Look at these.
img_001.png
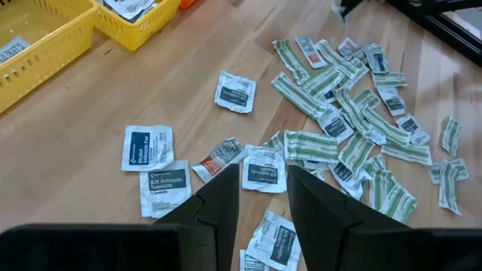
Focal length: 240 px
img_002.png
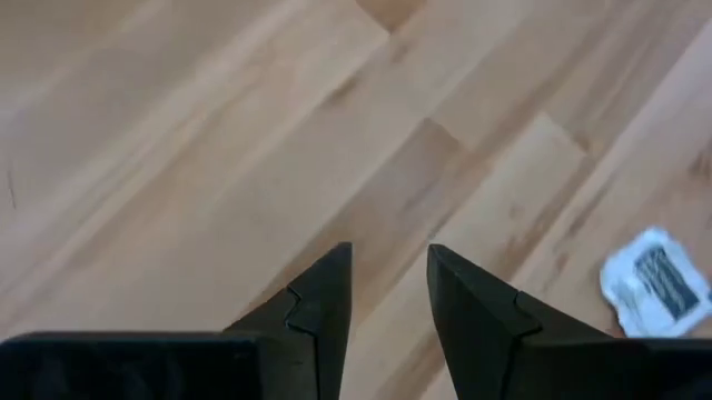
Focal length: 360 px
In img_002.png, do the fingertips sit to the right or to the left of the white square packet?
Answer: left
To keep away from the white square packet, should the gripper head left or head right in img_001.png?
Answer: right
